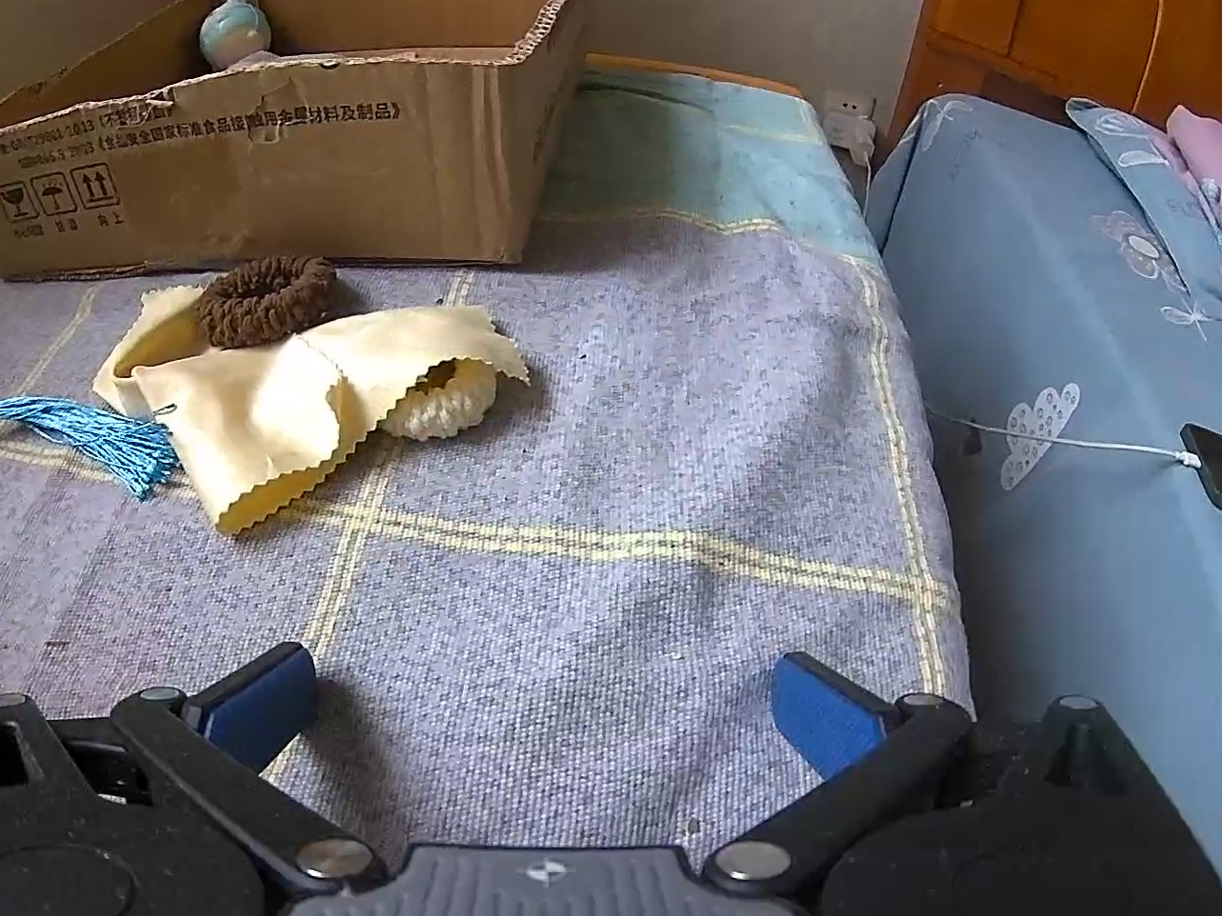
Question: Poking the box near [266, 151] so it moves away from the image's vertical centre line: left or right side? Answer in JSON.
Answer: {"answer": "right"}

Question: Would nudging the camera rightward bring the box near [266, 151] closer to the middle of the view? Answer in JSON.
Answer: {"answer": "no"}

